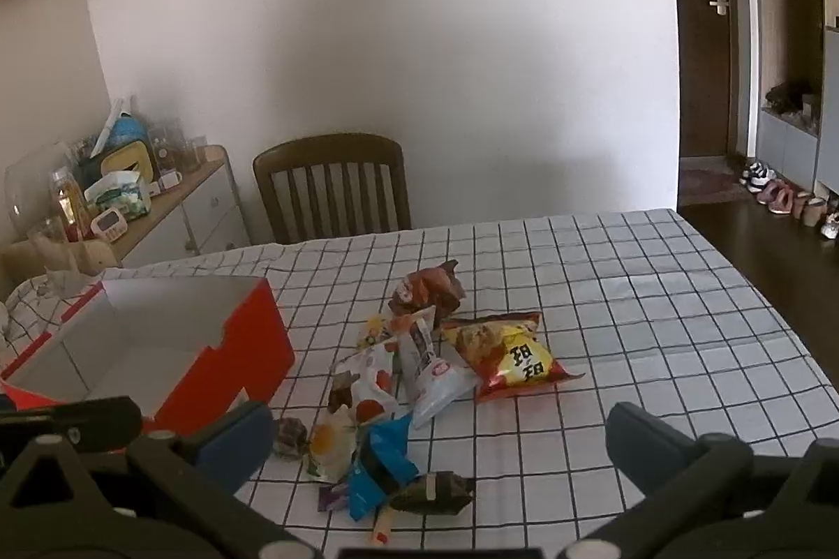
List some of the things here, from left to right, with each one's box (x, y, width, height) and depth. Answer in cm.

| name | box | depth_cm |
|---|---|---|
| red cardboard box | [2, 276, 293, 159] | 58.1 |
| glass bottle | [51, 166, 40, 76] | 81.4 |
| wooden chair | [253, 133, 158, 111] | 135.1 |
| blue snack bag | [349, 416, 70, 105] | 35.8 |
| white plastic snack bag | [390, 306, 85, 124] | 44.9 |
| yellow red snack bag | [442, 311, 138, 90] | 43.0 |
| shoe | [768, 185, 27, 31] | 222.5 |
| shoe | [801, 197, 25, 31] | 202.9 |

